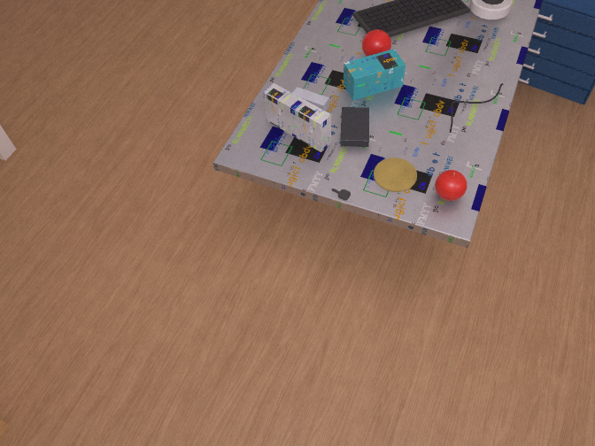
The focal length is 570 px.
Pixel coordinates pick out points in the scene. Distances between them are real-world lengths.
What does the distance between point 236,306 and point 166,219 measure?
1.683 feet

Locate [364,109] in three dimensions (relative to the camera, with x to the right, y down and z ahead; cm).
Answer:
(16.2, -27.5, 138.4)

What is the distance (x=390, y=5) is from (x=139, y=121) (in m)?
1.476

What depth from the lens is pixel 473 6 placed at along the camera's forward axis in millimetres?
1595

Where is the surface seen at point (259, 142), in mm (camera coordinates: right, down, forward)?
(-90, -193, 1368)

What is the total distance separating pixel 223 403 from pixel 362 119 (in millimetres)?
1093

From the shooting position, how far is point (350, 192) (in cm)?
126.5

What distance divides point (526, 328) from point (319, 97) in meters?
1.191

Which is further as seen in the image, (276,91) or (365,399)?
(365,399)

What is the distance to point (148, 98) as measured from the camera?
278.2 cm

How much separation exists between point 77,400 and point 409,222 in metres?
1.365

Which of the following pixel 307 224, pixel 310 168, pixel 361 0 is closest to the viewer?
pixel 310 168

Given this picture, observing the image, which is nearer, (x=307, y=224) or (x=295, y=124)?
(x=295, y=124)

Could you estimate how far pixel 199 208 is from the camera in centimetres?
239.0

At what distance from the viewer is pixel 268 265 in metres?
2.216

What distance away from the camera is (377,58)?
141.3cm

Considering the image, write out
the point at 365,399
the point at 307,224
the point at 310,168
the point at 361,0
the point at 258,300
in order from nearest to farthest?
the point at 310,168, the point at 361,0, the point at 365,399, the point at 258,300, the point at 307,224

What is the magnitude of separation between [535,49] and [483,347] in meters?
1.399

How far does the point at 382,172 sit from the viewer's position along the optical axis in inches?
50.90

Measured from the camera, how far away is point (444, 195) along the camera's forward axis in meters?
1.210

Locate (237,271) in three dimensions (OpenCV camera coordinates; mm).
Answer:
(-230, 186, 2209)

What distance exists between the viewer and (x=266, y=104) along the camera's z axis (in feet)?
4.459

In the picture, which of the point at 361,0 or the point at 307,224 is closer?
the point at 361,0
